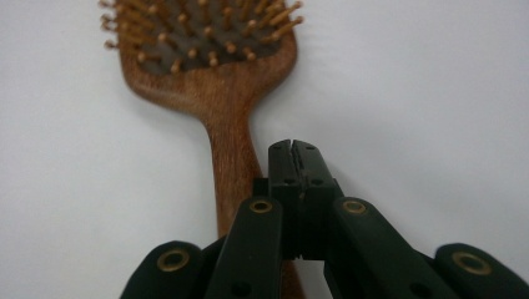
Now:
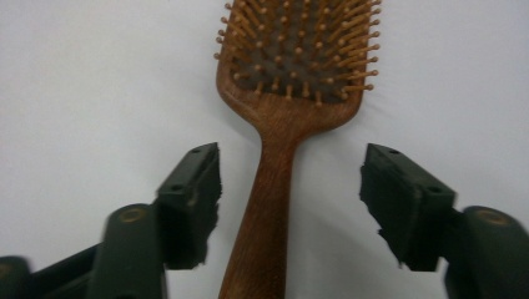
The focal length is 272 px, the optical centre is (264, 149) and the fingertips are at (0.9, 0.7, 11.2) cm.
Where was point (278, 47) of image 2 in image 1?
[177, 4]
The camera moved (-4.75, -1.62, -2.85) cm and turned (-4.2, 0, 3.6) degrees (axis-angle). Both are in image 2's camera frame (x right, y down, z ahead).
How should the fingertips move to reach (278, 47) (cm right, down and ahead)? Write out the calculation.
Same point in image 1: (177, 4)
Lens distortion: small
Without the rotation = (177, 4) rotated by (4.2, 0, -3.6) degrees = (163, -17)
Parallax in x = 163 - 278 = -115 px
Pixels from centre = 163 - 264 = -101 px
Depth = (focal length · move right - pixels from centre · move ahead) / parallax = (272 · (-4.75) - (-101) · (-2.85)) / (-115) = (-1292 - 287.85) / (-115) = -1579.85 / (-115) = 13.7 cm
Right of the camera = (x - centre x) · depth / focal length = (278 - 264) · 13.7 / 272 = 0.7 cm
Down from the camera = (y - centre y) · depth / focal length = (47 - 149) · 13.7 / 272 = -5.1 cm
Offset = (right, down, depth) - fingertips = (0.7, -5.1, 13.7) - (0.9, 0.7, 11.2) = (-0.2, -5.8, 2.5) cm
Between the fingers? no
